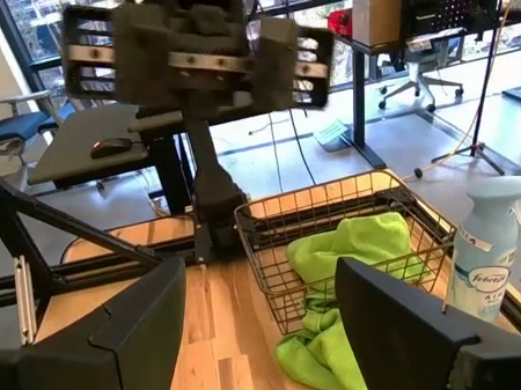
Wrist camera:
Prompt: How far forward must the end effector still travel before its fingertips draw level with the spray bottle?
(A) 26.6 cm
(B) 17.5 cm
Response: (A)

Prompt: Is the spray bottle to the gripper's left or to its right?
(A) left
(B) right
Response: (B)

